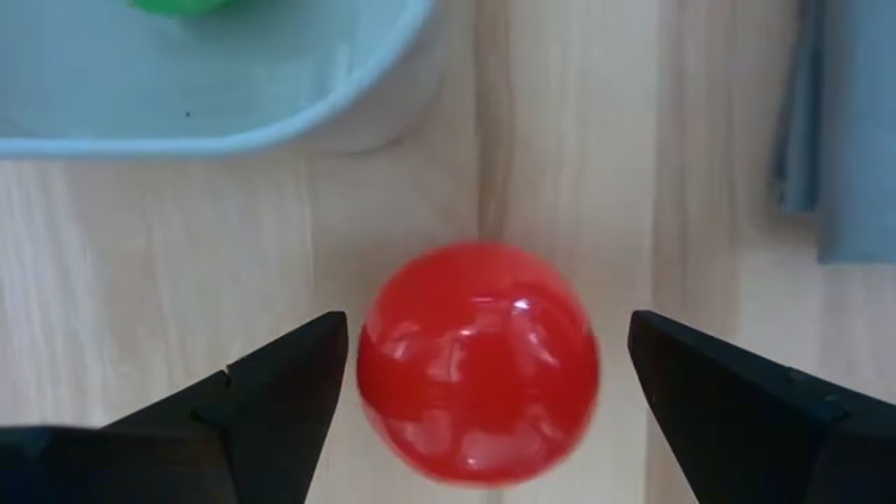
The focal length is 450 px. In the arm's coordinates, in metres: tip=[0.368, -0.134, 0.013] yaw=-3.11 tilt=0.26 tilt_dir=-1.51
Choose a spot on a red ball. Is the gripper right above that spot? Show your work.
Red ball: pixel (479, 361)
Where the gripper would land: (493, 335)
Gap right in the picture ≈ -0.004 m
Gap up in the picture ≈ 0.000 m
Picture right, in the arm's axes = (cos(yaw), sin(yaw)) = (cos(-3.11), sin(-3.11)) = (-1.000, -0.032)
Picture up, in the arm's axes = (-sin(yaw), cos(yaw)) = (0.032, -1.000)
Move = gap right × picture right + gap up × picture up = -0.004 × (-1.000, -0.032) + 0.000 × (0.032, -1.000) = (0.004, 0.000) m
Goal = tip + move = (0.368, -0.134) + (0.004, 0.000) = (0.372, -0.134) m
Length of the move = √(0.004² + 0.000²) = 0.004 m
Lined up (within 0.02 m)? 0.004 < 0.02, so yes
